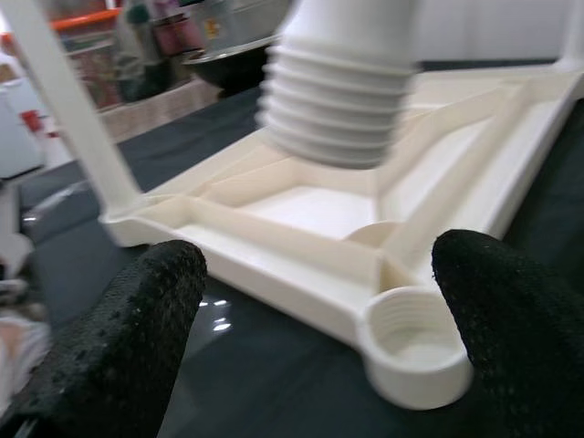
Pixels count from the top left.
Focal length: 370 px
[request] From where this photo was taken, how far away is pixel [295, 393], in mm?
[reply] 221 millimetres.
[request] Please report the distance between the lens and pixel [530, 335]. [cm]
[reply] 6.5 centimetres.
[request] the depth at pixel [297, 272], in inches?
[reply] 11.6 inches.
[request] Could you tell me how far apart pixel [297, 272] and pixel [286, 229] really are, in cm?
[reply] 3.5 centimetres.
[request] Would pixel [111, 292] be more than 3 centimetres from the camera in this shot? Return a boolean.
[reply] True
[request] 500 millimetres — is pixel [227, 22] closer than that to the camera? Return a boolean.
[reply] False
